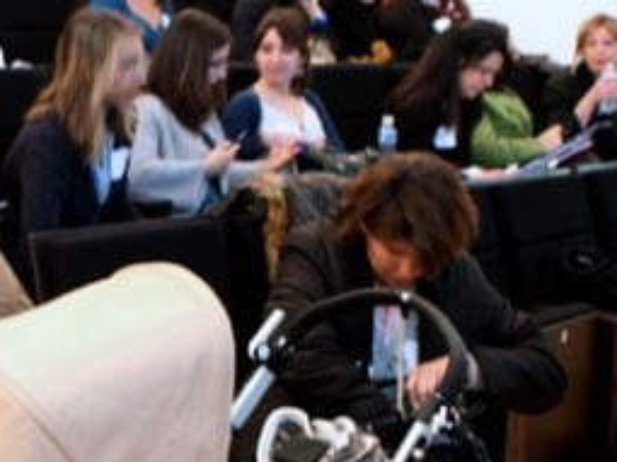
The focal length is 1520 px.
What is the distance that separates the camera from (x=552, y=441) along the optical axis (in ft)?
12.6

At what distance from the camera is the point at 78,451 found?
1826 mm

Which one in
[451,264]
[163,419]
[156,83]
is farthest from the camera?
[156,83]

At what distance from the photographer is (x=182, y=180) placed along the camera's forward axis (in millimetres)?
3859

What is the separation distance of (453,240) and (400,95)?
2.52m

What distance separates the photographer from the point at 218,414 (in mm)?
1968

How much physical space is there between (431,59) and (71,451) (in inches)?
147

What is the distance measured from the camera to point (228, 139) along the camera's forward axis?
14.3ft

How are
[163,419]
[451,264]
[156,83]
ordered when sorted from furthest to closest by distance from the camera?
[156,83], [451,264], [163,419]

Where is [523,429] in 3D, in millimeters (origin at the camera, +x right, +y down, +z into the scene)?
(500, 462, 3680)

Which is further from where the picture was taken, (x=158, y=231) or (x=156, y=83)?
(x=156, y=83)

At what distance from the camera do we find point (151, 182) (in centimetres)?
385

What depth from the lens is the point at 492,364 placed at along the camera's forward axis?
301 cm

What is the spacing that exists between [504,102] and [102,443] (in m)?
3.94

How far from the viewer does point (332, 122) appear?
16.7 feet

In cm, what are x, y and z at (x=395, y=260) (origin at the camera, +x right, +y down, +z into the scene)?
(16, 5, 295)

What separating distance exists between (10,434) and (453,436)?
2.85ft

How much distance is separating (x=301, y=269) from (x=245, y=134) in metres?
1.48

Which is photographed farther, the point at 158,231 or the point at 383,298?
the point at 158,231

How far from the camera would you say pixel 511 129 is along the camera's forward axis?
5.58m

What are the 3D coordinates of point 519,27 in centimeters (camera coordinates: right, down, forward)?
(109, -106, 800)

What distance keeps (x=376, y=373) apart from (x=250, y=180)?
876 mm

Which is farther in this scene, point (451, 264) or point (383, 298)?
point (451, 264)
